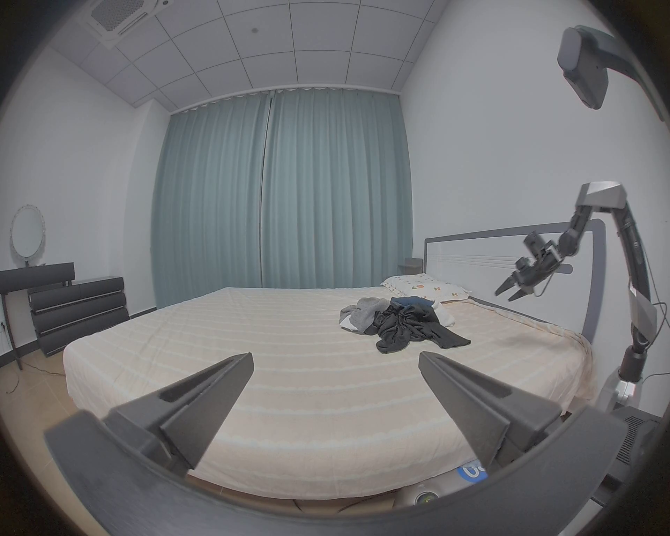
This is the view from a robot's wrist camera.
The point at (356, 269) sits 6.4 ft from the camera.
In camera coordinates, the point at (286, 155) has a depth of 5.9 ft.
Between the point at (387, 142) and the point at (456, 339), the one that lies farther from the camera is the point at (387, 142).
For the point at (258, 229) versus the point at (439, 244), the deeper object is the point at (258, 229).
The distance from the camera to the point at (382, 361) is 1.6 ft.
The point at (286, 155) and the point at (382, 361) sit about 6.9 ft from each other.
